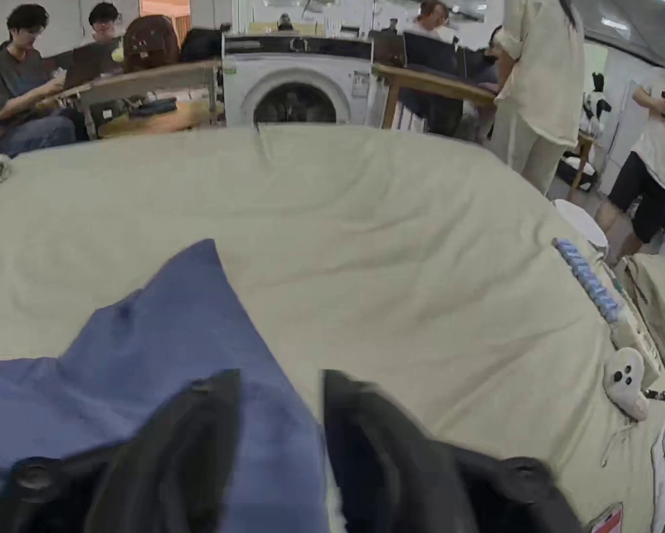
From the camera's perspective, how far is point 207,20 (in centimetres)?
355.3

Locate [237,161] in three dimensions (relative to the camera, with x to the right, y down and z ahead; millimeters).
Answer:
(-175, -199, 483)

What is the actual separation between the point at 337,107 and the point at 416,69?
1.321 feet

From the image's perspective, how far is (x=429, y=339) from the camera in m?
0.258

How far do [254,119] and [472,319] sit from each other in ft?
3.592

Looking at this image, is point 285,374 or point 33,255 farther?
point 33,255

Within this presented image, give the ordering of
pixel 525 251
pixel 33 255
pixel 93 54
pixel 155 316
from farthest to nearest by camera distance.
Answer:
pixel 93 54
pixel 525 251
pixel 33 255
pixel 155 316

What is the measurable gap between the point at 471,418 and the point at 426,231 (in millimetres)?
252

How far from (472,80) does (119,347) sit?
1.714 meters

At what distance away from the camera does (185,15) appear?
3338 millimetres

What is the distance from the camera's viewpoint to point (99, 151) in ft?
1.695

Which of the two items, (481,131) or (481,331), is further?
(481,131)

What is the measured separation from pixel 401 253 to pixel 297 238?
12.9 centimetres

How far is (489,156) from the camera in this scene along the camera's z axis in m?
0.749

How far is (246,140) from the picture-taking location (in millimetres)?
580

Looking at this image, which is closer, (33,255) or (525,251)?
(33,255)

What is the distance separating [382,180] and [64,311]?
1.680ft

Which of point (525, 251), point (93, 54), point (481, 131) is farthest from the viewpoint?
point (481, 131)

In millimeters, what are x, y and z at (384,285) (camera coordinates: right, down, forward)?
(56, 20, 300)

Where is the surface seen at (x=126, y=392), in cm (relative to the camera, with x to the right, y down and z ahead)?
(-15.6, 10.4, 16.4)

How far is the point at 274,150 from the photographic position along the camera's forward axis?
53.5 cm

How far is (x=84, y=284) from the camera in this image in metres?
0.230

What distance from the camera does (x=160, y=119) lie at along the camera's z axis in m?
1.169
